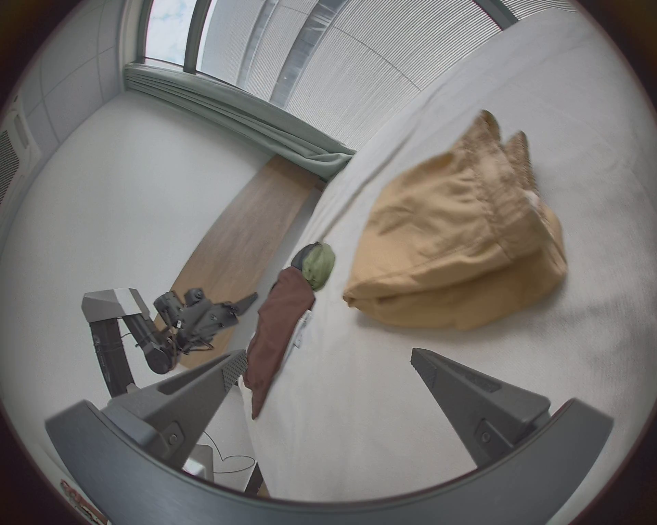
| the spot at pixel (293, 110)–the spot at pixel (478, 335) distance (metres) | 1.38 |
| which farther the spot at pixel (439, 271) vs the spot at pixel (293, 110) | spot at pixel (293, 110) |
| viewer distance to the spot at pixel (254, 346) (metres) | 0.48 |
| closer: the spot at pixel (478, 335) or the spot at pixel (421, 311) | spot at pixel (478, 335) |
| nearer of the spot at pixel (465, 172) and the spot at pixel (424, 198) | spot at pixel (465, 172) |
